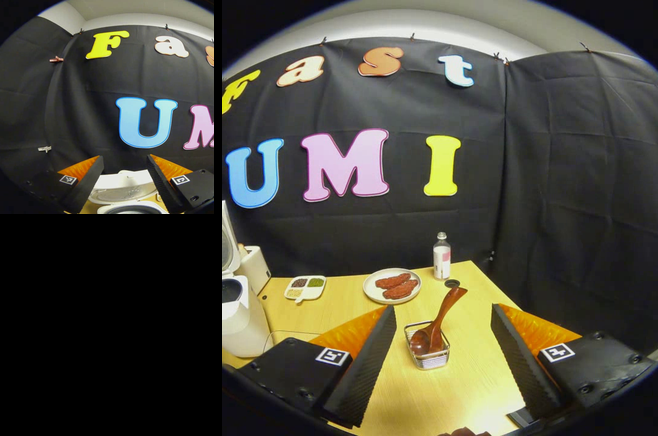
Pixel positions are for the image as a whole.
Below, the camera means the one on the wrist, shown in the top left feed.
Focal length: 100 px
Between point (147, 132) and point (57, 55), the one that lies farther from the camera is point (57, 55).
Measured in 3D, the distance from point (57, 55) to point (147, 132) is 35.4 inches.
The Euclidean distance from point (77, 79) to point (136, 102) measures 16.3 inches.
Point (50, 154) and point (89, 106) sit about 20.5 inches from each other.
The camera is separated from point (136, 102) by 20.2 inches.
Between point (132, 64) and point (77, 79), the one more in the foreground is point (132, 64).
From the lens, point (89, 106) is about 23.5 inches away.
